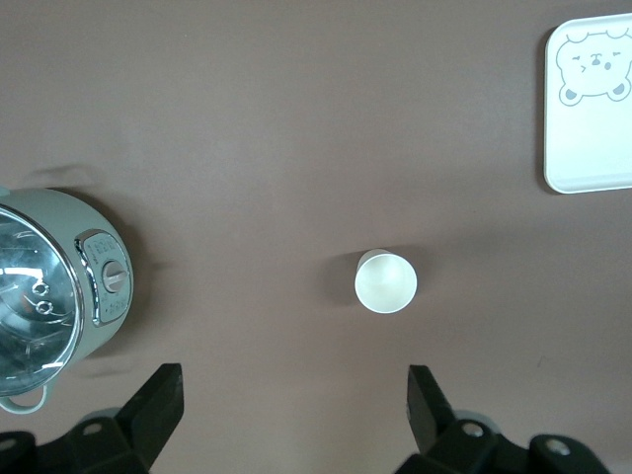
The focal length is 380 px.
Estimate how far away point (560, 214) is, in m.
0.54
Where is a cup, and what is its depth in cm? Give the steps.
Position in the image: (385, 276)
Edge pixels: (357, 273), (415, 292)
Span in the image = sqrt((415 - 357)**2 + (292 - 273)**2) = 61 px
True span ~ 7.7 cm
Distance = focal length * true span / span in the image = 380 * 7.7 / 61 = 48.0 cm
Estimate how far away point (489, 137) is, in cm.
52.2
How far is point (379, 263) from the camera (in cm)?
51.0
